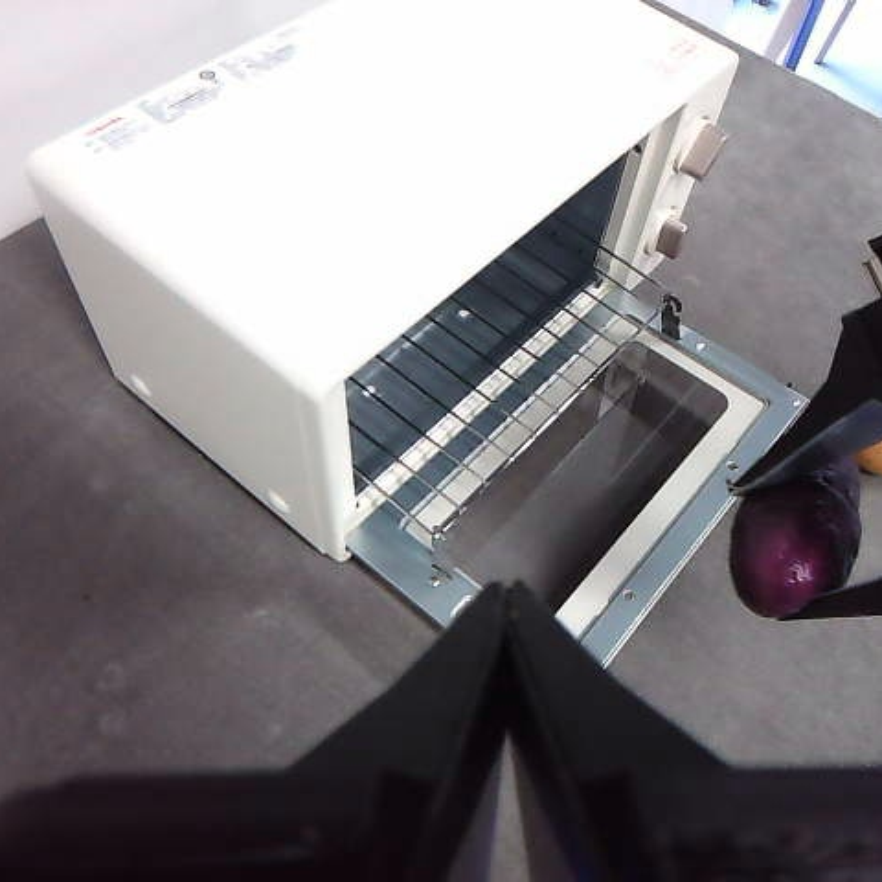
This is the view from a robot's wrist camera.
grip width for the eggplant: 5 cm
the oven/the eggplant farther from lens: The oven
